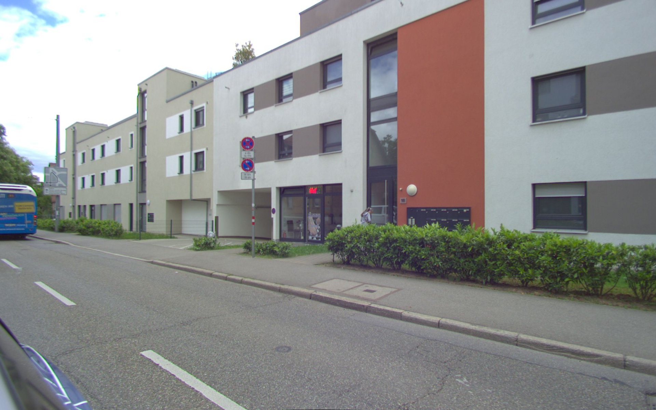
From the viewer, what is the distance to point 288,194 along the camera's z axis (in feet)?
55.7

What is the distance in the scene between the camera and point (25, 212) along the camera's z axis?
65.3 ft

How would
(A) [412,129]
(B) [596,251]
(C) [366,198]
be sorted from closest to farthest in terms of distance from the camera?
(B) [596,251]
(A) [412,129]
(C) [366,198]

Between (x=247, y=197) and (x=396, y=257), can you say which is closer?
(x=396, y=257)

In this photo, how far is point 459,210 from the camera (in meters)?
11.2

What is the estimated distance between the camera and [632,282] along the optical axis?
258 inches

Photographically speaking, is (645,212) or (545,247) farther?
(645,212)

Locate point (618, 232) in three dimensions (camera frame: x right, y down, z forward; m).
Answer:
(7.47, 0.70, 8.61)

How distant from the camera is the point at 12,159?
65810 millimetres

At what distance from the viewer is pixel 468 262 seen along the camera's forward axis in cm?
665

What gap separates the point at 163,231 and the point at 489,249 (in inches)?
967

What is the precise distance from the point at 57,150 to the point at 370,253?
29203 millimetres

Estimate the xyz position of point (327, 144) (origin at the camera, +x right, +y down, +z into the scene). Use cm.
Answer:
(23, -261, 1525)

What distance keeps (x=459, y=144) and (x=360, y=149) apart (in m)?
3.97

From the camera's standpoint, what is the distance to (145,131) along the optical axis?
29571 millimetres

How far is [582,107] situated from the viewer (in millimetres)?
9401

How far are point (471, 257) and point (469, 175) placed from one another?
201 inches

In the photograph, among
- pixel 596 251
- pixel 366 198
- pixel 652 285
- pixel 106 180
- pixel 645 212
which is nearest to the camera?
pixel 596 251

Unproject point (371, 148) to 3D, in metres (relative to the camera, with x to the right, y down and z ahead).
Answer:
(2.04, -2.26, 14.33)

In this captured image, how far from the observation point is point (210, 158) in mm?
21531

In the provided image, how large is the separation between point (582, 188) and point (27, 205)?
26658 mm

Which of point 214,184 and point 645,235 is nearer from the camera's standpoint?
point 645,235

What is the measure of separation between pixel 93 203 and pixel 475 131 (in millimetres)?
39997
